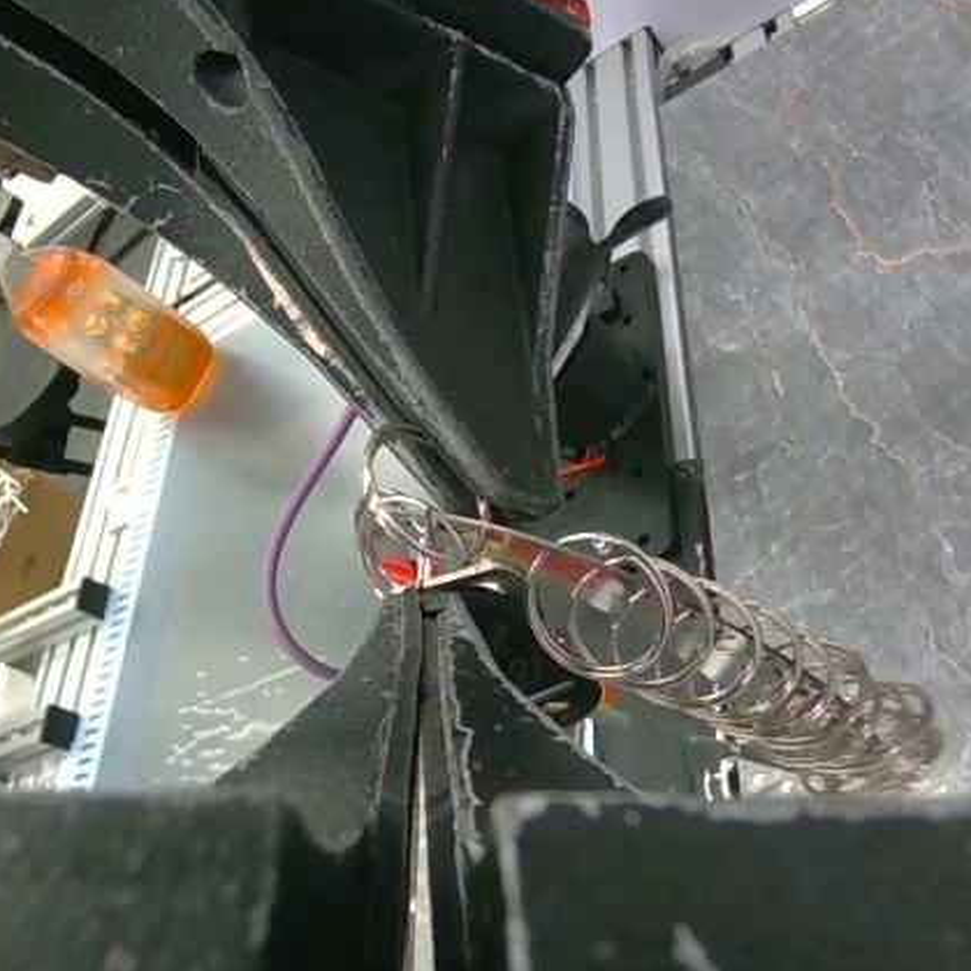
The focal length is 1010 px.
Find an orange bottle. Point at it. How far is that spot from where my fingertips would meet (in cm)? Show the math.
Where the fingertips would meet: pixel (422, 612), depth ≈ 15.0 cm
Orange bottle: pixel (86, 311), depth ≈ 77.7 cm
Ahead = object depth - fingertip depth = 77.7 - 15.0 = 62.7 cm
Right of the fingertips ≈ -26.7 cm
Down from the fingertips ≈ -16.2 cm
Straight-line distance = √(ahead² + right² + down²) = √(62.7² + (-26.7)² + (-16.2)²) = 70.0 cm
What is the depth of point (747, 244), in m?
0.530
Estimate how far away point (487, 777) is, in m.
0.081
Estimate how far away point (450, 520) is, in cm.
15.7
